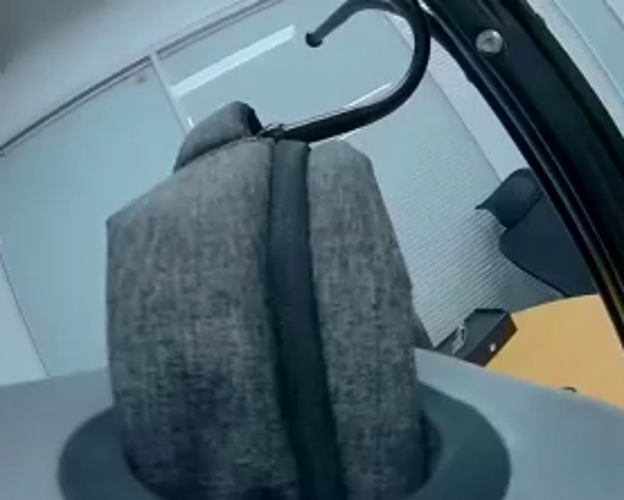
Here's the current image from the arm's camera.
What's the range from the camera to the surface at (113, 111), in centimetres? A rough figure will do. 127 centimetres
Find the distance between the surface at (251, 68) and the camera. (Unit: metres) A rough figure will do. 1.31 metres
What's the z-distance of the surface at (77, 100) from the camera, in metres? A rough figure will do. 1.25 metres
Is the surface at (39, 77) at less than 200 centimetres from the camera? yes
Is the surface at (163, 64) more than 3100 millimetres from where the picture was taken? no
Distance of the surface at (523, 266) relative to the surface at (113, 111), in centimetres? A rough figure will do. 174 centimetres
